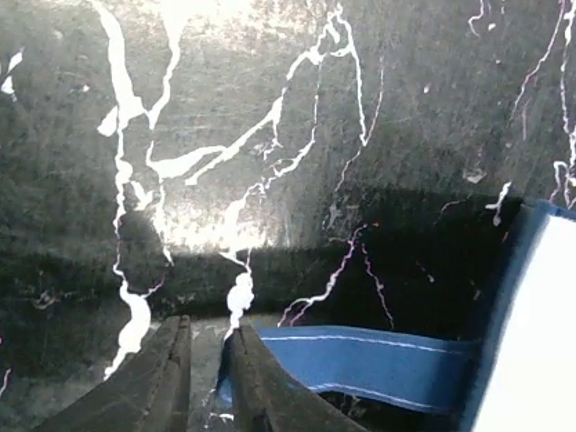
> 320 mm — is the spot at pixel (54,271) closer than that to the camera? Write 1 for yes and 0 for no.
1
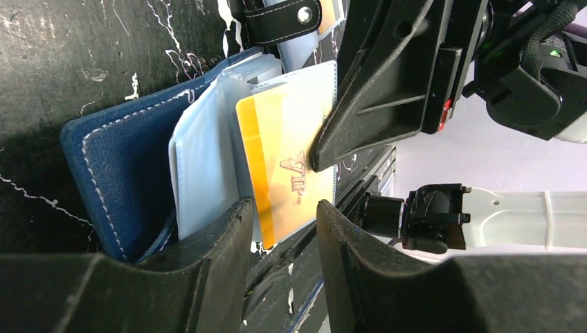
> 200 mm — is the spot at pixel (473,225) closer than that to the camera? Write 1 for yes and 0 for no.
0
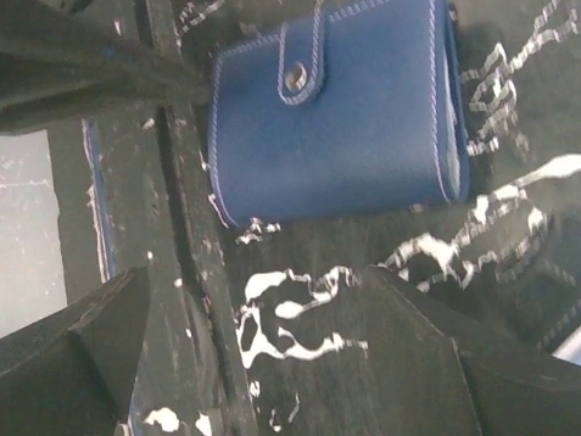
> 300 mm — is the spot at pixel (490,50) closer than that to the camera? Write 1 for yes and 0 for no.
1
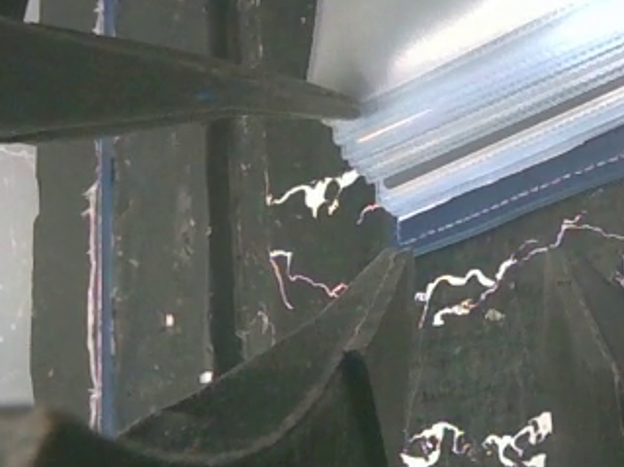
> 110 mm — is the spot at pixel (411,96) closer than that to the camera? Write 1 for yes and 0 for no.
0
